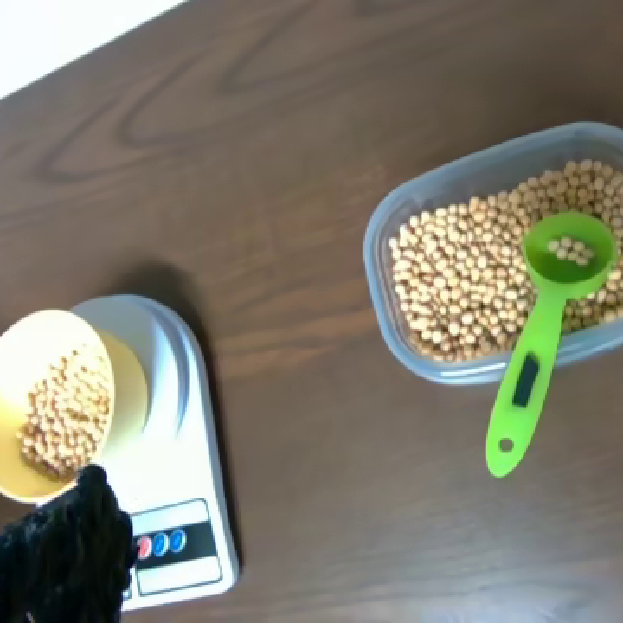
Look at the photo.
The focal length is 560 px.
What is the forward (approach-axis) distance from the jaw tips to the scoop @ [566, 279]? It's 20.0 cm.
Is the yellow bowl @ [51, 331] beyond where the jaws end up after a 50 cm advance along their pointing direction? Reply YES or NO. NO
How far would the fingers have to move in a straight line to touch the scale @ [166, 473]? I'd put it at 33.7 cm.
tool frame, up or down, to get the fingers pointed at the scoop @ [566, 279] In the gripper's frame, the vertical direction toward the scoop @ [566, 279] is down.
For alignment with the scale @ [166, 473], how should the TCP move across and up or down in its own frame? To line the gripper up with the scale @ [166, 473] in its own frame, it should move 15.2 cm left and 19.2 cm down.
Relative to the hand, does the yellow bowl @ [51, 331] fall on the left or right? Going by the photo, left.
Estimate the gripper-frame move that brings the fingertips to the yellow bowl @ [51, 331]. Shift 23.0 cm left, 10.1 cm down and 26.7 cm forward.
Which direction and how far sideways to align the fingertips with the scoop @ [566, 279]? Estimate: 9.2 cm right.
